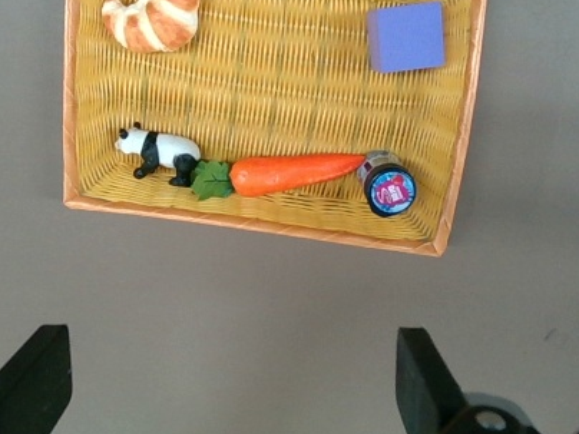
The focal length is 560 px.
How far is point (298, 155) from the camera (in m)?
0.607
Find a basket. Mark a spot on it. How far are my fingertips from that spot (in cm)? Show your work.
Where the fingertips would meet: at (233, 360), depth ≈ 16.4 cm
Basket: at (274, 79), depth ≈ 59.7 cm
Forward = object depth - fingertip depth = 59.7 - 16.4 = 43.3 cm
Right of the fingertips ≈ 1.7 cm
Down from the fingertips ≈ -13.9 cm
Straight-line distance = √(forward² + right² + down²) = √(43.3² + 1.7² + (-13.9)²) = 45.5 cm
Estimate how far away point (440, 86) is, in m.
0.567
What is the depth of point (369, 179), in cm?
54.0
